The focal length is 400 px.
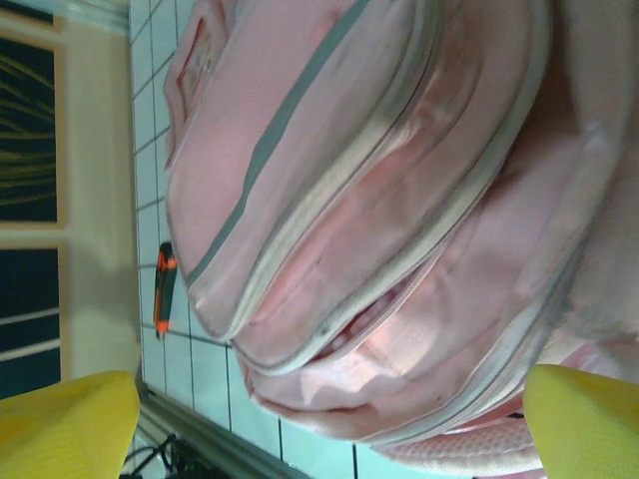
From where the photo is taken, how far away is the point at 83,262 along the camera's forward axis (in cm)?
69.4

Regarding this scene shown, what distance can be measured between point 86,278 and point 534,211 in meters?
0.746

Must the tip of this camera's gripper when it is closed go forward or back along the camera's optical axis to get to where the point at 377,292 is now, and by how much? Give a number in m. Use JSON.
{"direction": "forward", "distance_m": 0.069}

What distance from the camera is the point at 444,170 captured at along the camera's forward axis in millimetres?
139

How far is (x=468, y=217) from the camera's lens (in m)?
0.154

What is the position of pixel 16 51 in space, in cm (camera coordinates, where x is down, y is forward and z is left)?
(-32.3, 65.6, 50.8)

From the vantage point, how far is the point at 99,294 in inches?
27.78

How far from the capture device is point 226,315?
0.219 metres

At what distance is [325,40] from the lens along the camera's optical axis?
0.511ft

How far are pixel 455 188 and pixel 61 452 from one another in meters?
0.129

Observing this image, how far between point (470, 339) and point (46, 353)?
72.9 centimetres

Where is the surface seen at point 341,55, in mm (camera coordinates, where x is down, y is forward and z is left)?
(-71, 149, -9)

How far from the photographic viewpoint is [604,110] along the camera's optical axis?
12.5cm

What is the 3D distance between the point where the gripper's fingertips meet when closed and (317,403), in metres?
0.133

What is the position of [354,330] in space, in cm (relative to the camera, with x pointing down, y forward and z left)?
(4.0, 18.0, -1.6)

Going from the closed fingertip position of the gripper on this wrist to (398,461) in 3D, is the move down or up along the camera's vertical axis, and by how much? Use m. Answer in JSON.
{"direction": "down", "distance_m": 0.075}

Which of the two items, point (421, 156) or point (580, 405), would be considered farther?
point (421, 156)

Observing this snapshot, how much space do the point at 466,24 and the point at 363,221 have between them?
7.9cm

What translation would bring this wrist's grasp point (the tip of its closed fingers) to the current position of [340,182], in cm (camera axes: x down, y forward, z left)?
(-5.8, 5.9, -0.6)

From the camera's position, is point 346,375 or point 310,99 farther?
point 346,375

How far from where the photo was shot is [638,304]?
5.36 inches

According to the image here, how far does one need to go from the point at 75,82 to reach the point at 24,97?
8.7cm

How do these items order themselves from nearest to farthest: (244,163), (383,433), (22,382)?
(383,433) → (244,163) → (22,382)

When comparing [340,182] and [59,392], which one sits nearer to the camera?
[59,392]

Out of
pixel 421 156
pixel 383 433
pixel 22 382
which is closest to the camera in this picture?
pixel 421 156

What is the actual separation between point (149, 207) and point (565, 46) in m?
0.623

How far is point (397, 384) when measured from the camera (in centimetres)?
18.0
